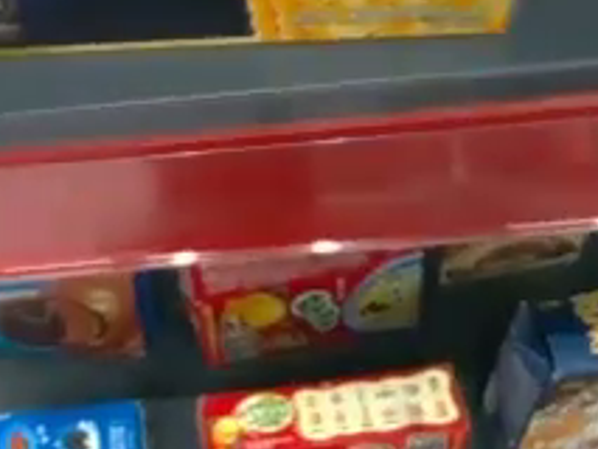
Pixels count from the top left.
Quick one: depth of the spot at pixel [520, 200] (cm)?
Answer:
25.3 centimetres
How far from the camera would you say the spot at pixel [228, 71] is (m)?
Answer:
0.241 metres
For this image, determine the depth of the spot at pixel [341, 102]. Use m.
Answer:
0.239 metres
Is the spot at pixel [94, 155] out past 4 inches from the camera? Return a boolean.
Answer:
true
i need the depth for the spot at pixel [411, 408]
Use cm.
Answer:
52.9 centimetres
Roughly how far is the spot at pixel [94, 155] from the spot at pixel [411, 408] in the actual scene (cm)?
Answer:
34.0 centimetres
